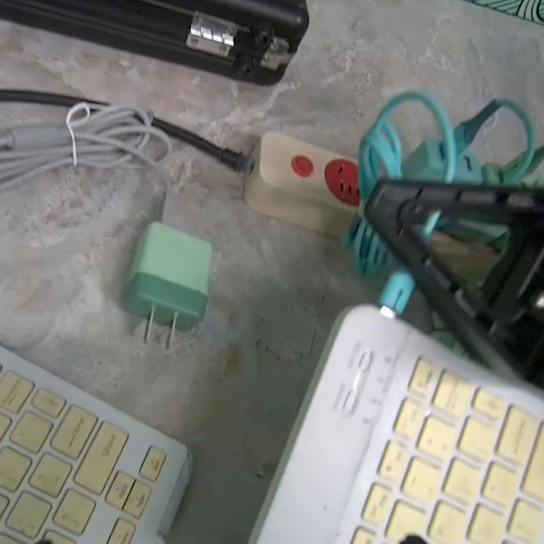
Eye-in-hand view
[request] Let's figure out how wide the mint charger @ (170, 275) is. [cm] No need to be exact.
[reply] 4 cm
